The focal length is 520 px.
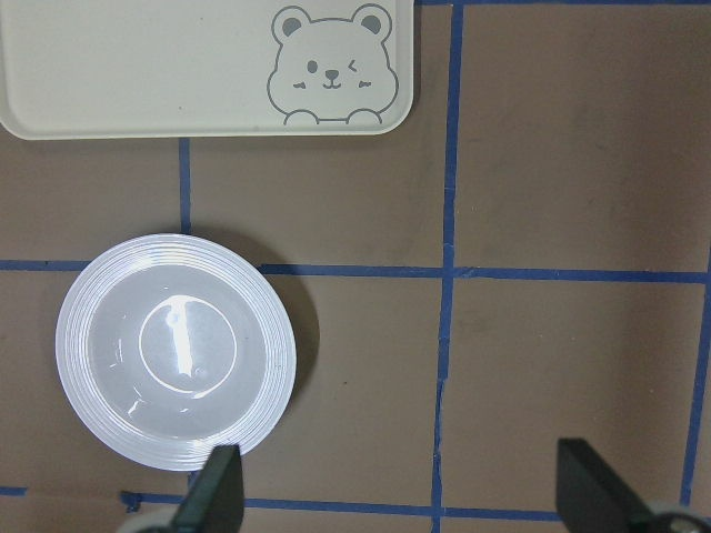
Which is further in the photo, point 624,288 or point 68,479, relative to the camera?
point 68,479

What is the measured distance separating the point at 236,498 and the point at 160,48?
0.436 metres

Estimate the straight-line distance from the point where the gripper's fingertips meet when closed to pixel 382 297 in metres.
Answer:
0.326

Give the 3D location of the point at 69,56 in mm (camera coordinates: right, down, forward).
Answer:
(-261, -191, 465)

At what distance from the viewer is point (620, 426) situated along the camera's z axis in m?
0.491

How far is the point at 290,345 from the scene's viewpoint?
0.468 meters

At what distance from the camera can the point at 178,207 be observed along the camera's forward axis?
1.582ft

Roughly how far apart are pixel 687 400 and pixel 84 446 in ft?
1.938

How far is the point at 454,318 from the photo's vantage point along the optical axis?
48.4 centimetres

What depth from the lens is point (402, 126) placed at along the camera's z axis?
461 mm

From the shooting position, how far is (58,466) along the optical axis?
20.77 inches

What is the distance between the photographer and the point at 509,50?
0.448 m

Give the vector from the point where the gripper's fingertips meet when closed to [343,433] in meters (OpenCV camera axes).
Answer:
(-0.025, 0.106, 0.346)

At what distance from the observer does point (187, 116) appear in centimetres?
46.8

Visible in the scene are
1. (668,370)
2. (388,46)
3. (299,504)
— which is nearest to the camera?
(388,46)

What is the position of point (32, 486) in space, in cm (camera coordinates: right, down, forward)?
(-33.7, 22.9, 53.2)

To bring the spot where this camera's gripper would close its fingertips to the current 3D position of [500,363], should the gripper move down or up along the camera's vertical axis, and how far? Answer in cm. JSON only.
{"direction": "down", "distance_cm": 3.4}

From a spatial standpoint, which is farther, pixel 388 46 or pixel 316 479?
pixel 316 479

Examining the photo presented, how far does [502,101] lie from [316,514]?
17.15 inches

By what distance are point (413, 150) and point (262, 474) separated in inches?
13.74

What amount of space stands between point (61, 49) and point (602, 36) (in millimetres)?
479

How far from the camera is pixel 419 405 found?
1.634 ft

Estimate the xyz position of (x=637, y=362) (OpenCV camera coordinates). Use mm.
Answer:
(260, 90, 481)

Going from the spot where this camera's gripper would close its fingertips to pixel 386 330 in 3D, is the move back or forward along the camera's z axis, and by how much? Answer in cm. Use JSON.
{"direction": "forward", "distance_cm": 32.9}

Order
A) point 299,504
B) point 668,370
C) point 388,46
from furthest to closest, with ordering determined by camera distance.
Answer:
point 299,504 > point 668,370 > point 388,46

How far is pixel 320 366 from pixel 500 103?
292 mm

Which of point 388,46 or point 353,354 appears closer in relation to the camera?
point 388,46
